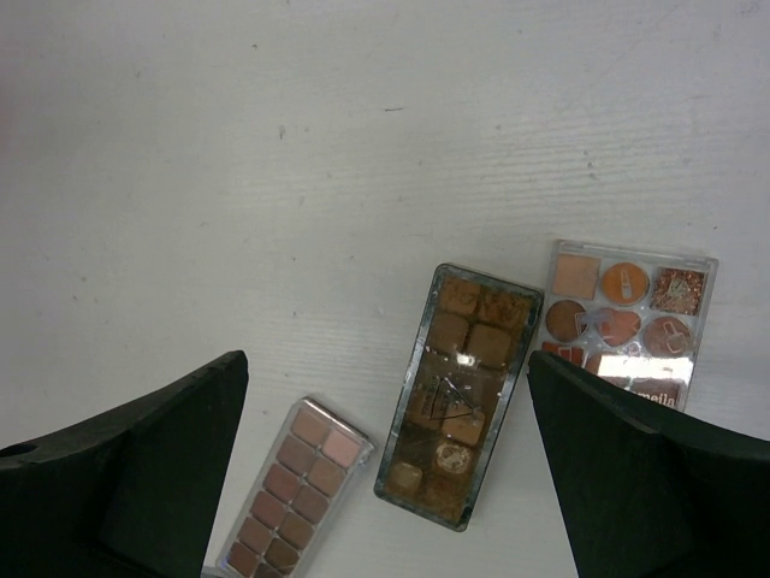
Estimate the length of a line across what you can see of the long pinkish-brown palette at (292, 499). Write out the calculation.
Real span ≈ 4.7 cm
Endpoints: (257, 480), (327, 518)
Span in pixels = √((327 - 257)² + (518 - 480)²) = 80 px
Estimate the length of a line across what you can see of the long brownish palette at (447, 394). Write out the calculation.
Real span ≈ 5.1 cm
Endpoints: (405, 382), (505, 412)
Span in pixels = √((505 - 405)² + (412 - 382)²) = 104 px
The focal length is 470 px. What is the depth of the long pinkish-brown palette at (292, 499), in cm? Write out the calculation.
Distance from the camera = focal length · real span / span in pixels = 470 · 4.7 / 80 = 27.6 cm
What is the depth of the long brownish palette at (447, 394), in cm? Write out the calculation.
Distance from the camera = focal length · real span / span in pixels = 470 · 5.1 / 104 = 23.0 cm
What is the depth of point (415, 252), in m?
0.235
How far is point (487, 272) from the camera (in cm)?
22.6
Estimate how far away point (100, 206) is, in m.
0.293
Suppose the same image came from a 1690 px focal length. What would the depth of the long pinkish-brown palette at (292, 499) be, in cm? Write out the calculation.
Distance from the camera = focal length · real span / span in pixels = 1690 · 4.7 / 80 = 99.3 cm
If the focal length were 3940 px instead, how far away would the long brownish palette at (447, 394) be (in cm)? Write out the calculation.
Distance from the camera = focal length · real span / span in pixels = 3940 · 5.1 / 104 = 193.2 cm
